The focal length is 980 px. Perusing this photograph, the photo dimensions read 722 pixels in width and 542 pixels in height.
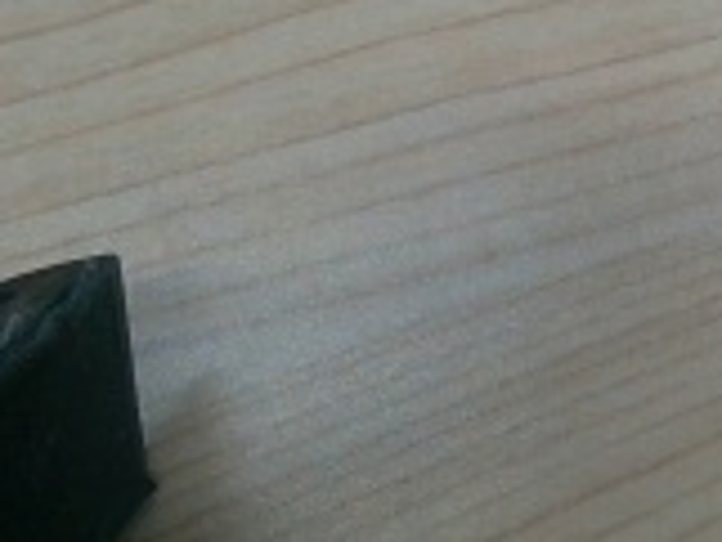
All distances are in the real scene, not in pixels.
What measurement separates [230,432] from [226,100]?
4.1cm

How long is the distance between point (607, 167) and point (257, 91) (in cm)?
4.3

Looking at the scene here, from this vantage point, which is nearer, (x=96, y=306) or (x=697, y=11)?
(x=96, y=306)

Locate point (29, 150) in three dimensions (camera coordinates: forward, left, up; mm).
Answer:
(121, 38, 14)

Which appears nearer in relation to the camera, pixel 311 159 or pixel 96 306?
pixel 96 306

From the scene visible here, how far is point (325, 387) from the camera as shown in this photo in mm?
104

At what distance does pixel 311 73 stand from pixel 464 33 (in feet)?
0.063

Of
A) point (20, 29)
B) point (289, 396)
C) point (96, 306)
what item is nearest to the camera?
point (96, 306)

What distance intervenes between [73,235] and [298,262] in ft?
0.085

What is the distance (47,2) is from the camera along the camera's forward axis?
0.130m

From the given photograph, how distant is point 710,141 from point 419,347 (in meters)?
0.041

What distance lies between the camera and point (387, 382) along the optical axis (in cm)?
10.3

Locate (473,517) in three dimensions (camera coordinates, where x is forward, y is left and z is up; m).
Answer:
(0.096, -0.011, -0.024)

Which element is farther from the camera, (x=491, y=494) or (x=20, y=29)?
(x=20, y=29)

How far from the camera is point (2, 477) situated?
0.236 feet

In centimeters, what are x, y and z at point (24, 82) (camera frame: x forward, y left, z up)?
(12.5, 4.0, 2.3)

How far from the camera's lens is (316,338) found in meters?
0.106

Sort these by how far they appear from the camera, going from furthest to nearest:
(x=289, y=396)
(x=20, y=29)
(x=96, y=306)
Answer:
(x=20, y=29) → (x=289, y=396) → (x=96, y=306)

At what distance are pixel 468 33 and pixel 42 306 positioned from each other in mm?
63

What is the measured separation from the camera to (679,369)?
0.322ft

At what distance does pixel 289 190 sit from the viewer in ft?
0.374

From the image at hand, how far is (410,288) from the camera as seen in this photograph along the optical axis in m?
0.107

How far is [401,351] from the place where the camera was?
0.341 feet
